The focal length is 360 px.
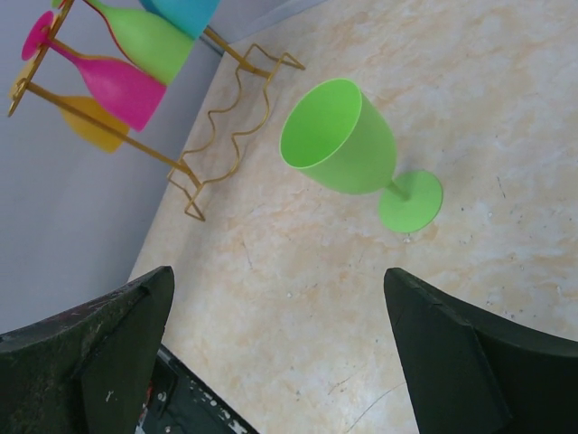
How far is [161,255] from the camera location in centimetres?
75.1

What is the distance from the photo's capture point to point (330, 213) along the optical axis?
18.34 inches

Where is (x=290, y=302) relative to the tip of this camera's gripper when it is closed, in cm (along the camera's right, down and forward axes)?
(0.6, 8.6, 31.0)

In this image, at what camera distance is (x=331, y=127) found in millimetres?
330

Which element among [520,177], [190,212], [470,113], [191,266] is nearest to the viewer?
[520,177]

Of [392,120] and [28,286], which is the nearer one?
[392,120]

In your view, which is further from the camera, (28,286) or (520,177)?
(28,286)

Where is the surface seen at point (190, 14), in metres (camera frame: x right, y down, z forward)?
(-0.138, -0.286, 0.488)

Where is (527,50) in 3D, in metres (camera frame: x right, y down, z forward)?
(0.247, -0.175, 0.361)

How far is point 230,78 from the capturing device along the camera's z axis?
2.732ft

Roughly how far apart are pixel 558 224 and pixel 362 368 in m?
0.221

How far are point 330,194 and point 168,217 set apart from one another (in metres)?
0.456

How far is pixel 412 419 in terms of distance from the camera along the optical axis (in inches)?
12.27

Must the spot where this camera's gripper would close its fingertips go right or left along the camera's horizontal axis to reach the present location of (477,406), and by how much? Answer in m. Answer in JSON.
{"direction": "right", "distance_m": 0.046}

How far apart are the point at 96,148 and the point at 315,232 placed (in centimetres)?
60.8

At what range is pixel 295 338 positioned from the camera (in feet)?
1.417

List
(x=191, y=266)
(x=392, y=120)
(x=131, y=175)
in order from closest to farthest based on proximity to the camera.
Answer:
1. (x=392, y=120)
2. (x=191, y=266)
3. (x=131, y=175)

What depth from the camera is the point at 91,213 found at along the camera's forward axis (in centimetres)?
81.2

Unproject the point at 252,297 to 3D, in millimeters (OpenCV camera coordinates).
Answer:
(-53, 111, 511)

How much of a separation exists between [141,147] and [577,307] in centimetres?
63.3

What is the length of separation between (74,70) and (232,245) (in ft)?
1.807

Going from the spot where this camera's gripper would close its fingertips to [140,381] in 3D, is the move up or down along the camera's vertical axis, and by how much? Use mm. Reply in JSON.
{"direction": "down", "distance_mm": 32}

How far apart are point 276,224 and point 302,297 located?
0.128m

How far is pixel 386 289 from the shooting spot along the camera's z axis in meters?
0.144

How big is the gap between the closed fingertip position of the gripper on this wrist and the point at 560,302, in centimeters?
25.0

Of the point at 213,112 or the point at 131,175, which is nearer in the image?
the point at 213,112

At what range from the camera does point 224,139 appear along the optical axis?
2.432 feet
